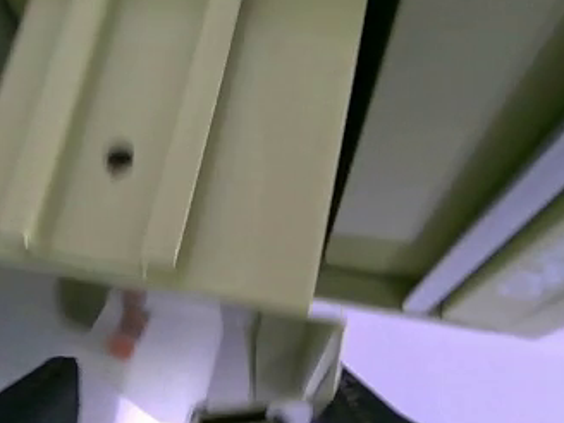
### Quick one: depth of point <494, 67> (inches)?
Approximately 6.0 inches.

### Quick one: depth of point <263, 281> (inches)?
Approximately 3.7 inches.

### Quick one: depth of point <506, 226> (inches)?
Approximately 8.5 inches.

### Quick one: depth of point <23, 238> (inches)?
Approximately 3.7 inches.

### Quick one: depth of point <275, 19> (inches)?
Approximately 4.4 inches.

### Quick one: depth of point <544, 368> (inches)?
Approximately 28.0 inches.

